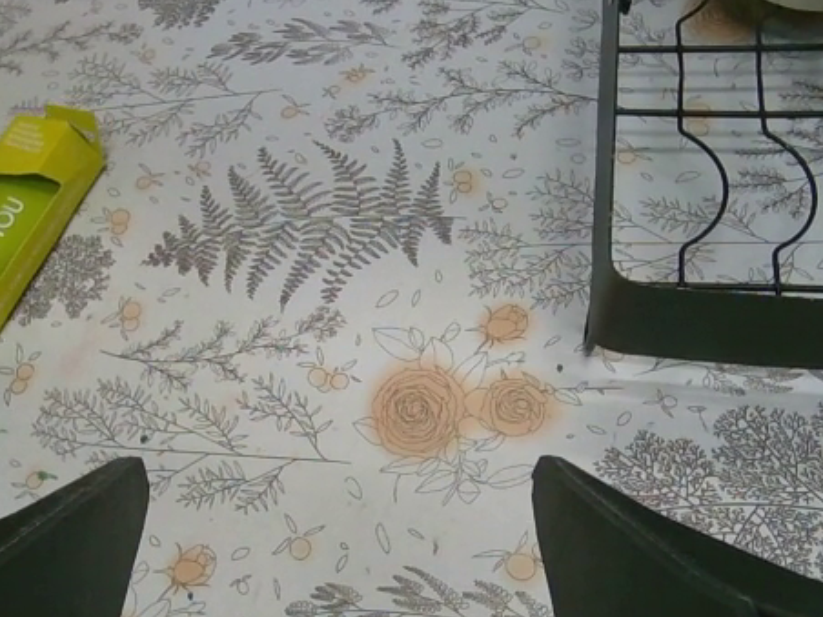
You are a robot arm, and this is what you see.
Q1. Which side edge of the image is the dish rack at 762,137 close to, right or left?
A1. right

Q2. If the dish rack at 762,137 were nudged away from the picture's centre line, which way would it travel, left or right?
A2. right

